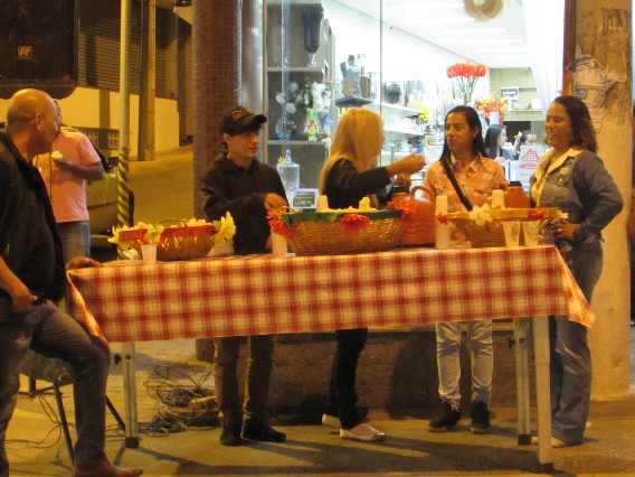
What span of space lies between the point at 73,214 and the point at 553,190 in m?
3.01

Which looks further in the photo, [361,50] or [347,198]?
[361,50]

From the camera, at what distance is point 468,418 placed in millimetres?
6004

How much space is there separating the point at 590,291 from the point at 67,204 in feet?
10.6

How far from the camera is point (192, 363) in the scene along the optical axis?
25.0ft

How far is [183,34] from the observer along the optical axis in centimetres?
2927

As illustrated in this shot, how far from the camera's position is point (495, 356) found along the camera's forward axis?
6.18 meters

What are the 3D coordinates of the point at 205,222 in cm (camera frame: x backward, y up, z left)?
(-511, 8, 56)

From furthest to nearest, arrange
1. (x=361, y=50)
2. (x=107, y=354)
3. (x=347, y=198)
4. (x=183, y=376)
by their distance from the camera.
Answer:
(x=361, y=50)
(x=183, y=376)
(x=347, y=198)
(x=107, y=354)

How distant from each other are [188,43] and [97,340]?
84.5 ft

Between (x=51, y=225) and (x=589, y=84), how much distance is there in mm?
3437

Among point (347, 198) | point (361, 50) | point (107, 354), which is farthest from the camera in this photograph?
point (361, 50)

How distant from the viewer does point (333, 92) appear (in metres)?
9.22

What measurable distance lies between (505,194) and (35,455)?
2.84 meters

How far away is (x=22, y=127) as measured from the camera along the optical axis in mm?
4344

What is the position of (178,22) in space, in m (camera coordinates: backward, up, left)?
(-28.36, 5.91, 3.82)

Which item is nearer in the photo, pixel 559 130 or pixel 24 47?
pixel 559 130

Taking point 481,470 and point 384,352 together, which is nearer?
point 481,470

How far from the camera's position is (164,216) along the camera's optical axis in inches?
688

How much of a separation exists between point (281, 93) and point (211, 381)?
3051 mm

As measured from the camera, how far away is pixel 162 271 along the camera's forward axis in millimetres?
4690

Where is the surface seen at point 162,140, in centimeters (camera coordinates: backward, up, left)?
(-2734, 259, 410)

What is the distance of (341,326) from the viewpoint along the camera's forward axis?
4.71 m
